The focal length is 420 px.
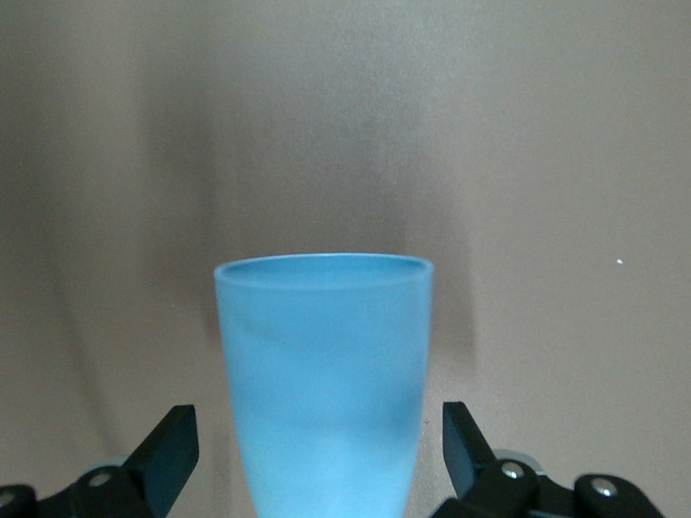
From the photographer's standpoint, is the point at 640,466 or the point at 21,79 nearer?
the point at 640,466

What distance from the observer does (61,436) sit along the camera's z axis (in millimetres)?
199

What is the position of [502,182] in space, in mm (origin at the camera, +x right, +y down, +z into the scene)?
(72, -37, 196)

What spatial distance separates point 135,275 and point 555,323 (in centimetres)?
20.0

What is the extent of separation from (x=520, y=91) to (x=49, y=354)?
0.858 ft

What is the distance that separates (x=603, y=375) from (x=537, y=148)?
0.358 ft

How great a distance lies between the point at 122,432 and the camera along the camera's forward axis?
198 mm

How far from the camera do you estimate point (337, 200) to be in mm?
196

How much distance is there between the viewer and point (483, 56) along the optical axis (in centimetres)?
20.0

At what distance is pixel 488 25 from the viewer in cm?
20.1

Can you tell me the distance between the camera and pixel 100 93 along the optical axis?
8.20 inches

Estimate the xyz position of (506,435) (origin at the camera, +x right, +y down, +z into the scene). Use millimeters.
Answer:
(72, 80, 189)

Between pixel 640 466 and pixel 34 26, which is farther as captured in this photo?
pixel 34 26

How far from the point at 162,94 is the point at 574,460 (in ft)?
0.859

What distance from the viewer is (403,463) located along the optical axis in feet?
0.503

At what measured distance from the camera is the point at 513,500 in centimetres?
9.4

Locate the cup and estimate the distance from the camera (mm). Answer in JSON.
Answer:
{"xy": [324, 378], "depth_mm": 131}
